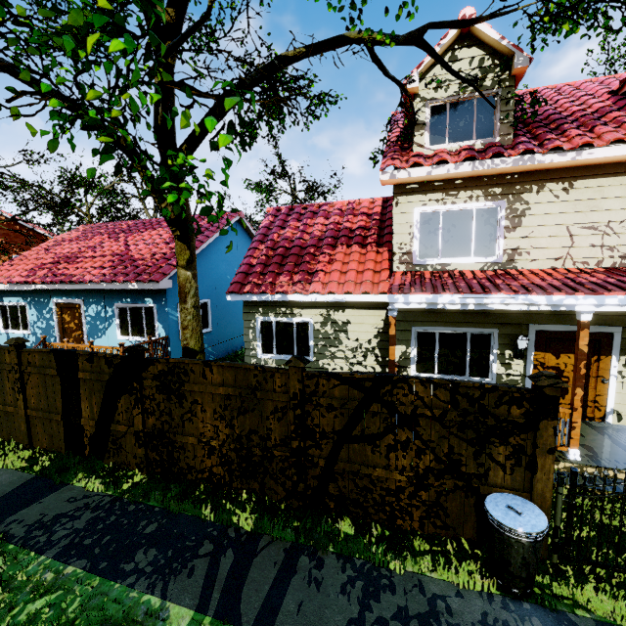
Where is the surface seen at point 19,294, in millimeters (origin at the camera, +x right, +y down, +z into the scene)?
(-12905, -794, 13742)

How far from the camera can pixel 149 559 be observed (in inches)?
175

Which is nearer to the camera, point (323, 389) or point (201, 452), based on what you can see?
point (323, 389)

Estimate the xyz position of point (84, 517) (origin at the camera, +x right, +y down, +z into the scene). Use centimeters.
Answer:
(-382, 343, 523)

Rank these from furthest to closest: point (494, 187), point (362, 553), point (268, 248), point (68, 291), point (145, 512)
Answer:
point (68, 291), point (268, 248), point (494, 187), point (145, 512), point (362, 553)

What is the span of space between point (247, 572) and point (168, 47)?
7770 millimetres

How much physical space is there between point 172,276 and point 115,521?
326 inches

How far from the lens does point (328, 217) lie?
38.4ft

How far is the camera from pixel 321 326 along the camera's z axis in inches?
389

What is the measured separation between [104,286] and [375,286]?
9662 millimetres

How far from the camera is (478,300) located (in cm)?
582

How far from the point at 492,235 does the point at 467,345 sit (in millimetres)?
2740

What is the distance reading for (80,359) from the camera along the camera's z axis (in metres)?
6.46

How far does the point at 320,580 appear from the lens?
13.4 feet

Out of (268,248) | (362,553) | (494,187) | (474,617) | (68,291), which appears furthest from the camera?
(68,291)

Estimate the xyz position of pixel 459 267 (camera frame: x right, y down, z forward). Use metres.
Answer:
(3.59, -1.12, 7.68)

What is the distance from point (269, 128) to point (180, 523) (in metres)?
9.93

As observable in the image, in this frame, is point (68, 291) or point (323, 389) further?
point (68, 291)

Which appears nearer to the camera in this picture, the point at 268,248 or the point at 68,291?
the point at 268,248

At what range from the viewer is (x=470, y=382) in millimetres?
4219

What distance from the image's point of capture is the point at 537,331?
736cm

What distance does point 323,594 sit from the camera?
12.9 feet

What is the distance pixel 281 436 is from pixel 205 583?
205cm
